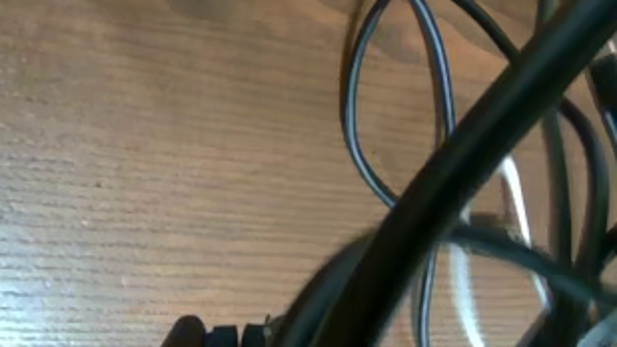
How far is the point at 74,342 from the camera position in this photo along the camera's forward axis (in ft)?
0.709

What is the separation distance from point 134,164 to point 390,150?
0.352ft

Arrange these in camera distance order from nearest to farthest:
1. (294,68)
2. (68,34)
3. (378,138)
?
(68,34) < (294,68) < (378,138)

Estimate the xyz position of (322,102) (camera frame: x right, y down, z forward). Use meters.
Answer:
(0.005, -0.027, 0.246)

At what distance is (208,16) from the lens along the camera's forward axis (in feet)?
0.701

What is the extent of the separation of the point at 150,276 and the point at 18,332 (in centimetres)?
4.6

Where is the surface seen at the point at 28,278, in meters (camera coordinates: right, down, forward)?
(-0.090, 0.034, 0.202)

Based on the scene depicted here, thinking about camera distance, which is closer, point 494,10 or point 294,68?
point 294,68

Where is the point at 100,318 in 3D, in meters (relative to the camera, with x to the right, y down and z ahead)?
(-0.071, 0.049, 0.219)

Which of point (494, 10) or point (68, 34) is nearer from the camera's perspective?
point (68, 34)

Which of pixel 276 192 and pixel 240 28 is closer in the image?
pixel 240 28

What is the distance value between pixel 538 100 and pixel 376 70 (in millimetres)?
187

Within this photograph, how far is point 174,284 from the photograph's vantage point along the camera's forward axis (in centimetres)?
23.1

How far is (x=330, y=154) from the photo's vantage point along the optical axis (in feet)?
0.832

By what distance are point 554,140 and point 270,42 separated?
0.520 ft

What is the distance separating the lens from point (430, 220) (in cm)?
7.1

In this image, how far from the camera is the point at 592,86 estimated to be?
0.325 meters

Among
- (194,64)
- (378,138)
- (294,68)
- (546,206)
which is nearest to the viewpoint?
(194,64)

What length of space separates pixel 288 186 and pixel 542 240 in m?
0.147

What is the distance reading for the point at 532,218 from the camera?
32.1cm

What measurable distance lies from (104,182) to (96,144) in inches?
0.52

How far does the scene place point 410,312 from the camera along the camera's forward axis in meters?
0.295

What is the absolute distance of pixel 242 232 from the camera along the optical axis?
0.790 ft
